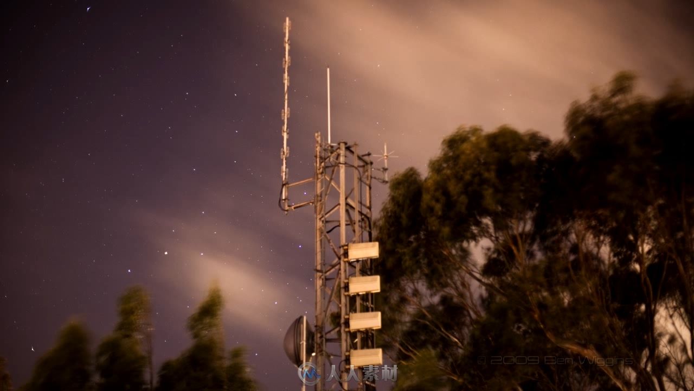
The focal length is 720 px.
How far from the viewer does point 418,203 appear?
17922mm

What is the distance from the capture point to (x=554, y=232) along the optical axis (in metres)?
16.2

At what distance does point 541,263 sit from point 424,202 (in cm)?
308

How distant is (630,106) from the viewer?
1349 cm

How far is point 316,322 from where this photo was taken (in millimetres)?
13633

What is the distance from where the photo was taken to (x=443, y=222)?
55.5 feet

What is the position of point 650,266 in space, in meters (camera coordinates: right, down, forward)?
(6.48, 1.51, 15.41)

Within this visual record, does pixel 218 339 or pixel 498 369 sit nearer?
pixel 218 339

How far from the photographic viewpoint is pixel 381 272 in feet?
63.0

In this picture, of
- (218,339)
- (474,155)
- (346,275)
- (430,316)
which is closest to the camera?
(218,339)

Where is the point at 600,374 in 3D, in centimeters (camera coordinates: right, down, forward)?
(656, 464, 1867)

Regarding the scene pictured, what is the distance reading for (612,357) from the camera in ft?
49.3

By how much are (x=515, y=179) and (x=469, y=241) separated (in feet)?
7.07

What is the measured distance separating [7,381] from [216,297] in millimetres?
11720

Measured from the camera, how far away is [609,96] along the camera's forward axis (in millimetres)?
13734

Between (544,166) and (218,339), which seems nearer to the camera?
(218,339)

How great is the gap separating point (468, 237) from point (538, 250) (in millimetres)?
1607

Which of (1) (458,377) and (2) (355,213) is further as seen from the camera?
(1) (458,377)

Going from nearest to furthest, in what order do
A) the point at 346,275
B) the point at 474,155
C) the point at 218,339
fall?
1. the point at 218,339
2. the point at 346,275
3. the point at 474,155

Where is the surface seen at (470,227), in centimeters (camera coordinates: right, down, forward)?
(288, 74, 1683)

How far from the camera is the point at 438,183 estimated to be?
1666 centimetres

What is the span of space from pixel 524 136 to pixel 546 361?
5.80 m

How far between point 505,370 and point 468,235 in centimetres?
335
